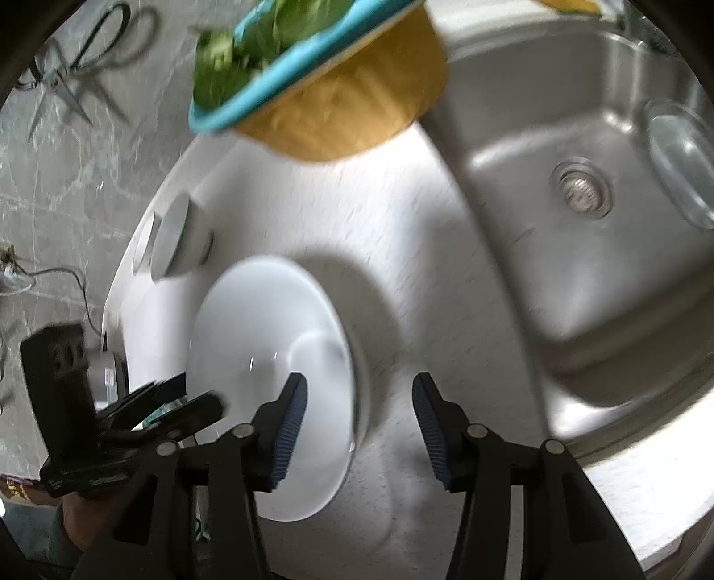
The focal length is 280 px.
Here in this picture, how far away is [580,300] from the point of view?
295mm

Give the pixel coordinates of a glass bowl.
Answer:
(682, 170)

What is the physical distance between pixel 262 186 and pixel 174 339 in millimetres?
267

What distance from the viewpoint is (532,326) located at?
32.9cm

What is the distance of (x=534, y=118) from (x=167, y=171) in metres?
0.653

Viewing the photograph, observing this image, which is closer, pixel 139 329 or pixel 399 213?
pixel 399 213

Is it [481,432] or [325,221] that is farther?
[325,221]

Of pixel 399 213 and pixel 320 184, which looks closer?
pixel 399 213

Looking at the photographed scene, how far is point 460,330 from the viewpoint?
0.154 meters

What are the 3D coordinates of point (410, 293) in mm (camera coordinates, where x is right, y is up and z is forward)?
(35, 10, 174)

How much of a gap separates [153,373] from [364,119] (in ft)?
1.738

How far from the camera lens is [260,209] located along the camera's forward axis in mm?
277

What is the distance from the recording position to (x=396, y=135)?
19.6 centimetres

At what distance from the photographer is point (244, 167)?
32.0 cm

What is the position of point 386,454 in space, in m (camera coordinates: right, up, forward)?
(0.020, -0.098, 0.166)

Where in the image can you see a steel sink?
[557,277]

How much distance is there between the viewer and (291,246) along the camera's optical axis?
23.9 cm

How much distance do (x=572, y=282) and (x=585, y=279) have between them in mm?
24

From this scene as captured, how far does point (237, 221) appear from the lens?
300 millimetres
